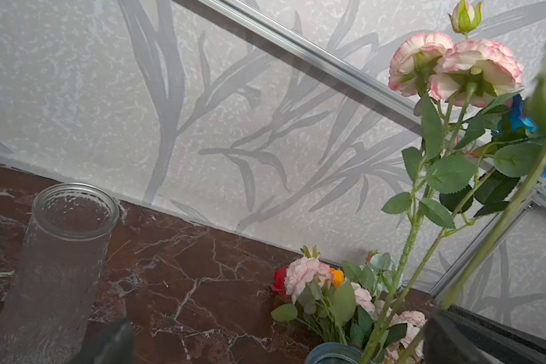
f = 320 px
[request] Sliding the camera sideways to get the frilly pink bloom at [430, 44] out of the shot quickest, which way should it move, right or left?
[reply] Left
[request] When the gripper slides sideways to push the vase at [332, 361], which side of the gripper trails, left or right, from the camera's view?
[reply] Left
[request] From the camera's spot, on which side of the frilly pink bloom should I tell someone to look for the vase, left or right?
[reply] Left
